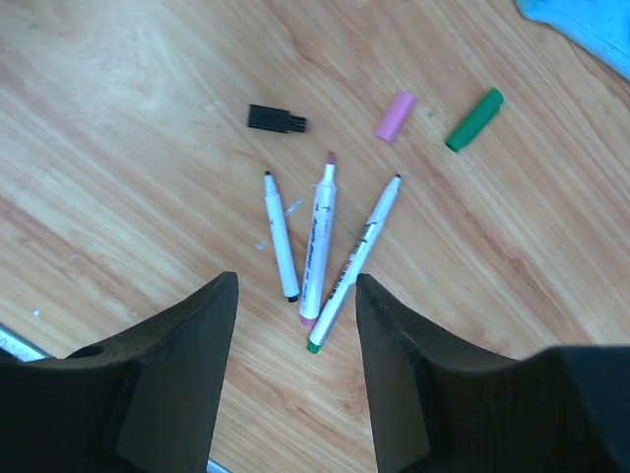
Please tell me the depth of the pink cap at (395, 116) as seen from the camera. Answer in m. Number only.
0.227
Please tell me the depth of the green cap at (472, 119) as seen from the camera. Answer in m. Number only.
0.233
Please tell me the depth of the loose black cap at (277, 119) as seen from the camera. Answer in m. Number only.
0.219
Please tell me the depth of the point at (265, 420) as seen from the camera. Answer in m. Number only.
0.279
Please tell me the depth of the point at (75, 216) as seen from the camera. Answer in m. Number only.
0.228
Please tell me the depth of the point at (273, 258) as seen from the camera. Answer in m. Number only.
0.249
